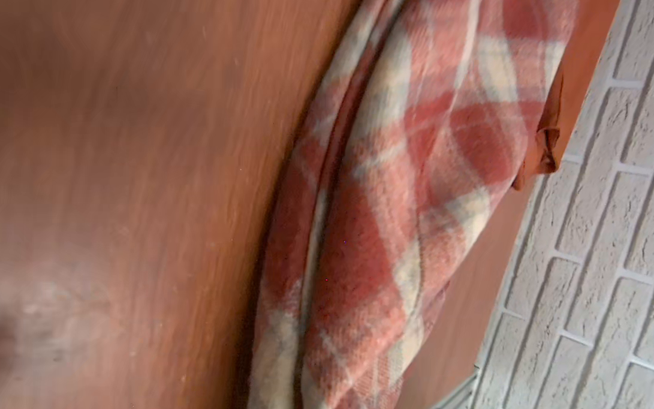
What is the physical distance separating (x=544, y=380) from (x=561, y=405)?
0.129ft

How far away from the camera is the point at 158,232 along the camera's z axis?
12.5cm

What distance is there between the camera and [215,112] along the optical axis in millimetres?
131

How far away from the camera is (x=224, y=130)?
13.6 cm

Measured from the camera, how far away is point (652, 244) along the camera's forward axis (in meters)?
0.605

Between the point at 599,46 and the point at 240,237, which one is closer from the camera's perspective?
the point at 240,237

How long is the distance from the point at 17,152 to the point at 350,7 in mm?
132

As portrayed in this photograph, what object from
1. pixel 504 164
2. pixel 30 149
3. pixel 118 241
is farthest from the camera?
pixel 504 164

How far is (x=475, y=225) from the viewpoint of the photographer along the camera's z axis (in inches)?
8.41

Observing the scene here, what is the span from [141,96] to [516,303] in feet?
2.353

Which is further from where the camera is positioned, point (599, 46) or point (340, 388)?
point (599, 46)

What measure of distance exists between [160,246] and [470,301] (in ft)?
1.542

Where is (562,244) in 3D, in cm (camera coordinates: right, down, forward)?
(38.3, 6.4, 66.8)

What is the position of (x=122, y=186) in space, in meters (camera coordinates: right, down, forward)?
(-0.058, -0.005, 0.112)

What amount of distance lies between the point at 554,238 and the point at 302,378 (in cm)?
64.7

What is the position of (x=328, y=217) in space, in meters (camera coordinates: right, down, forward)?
(0.000, 0.005, 0.165)

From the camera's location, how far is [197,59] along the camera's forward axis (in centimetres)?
12.2

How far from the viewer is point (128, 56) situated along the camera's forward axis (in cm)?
10.6

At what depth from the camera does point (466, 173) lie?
22.1cm

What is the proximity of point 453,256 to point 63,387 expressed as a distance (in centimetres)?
16.9

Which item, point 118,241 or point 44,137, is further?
point 118,241

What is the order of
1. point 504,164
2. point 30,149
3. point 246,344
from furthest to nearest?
point 504,164 → point 246,344 → point 30,149

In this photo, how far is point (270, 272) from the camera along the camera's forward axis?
16.0 centimetres
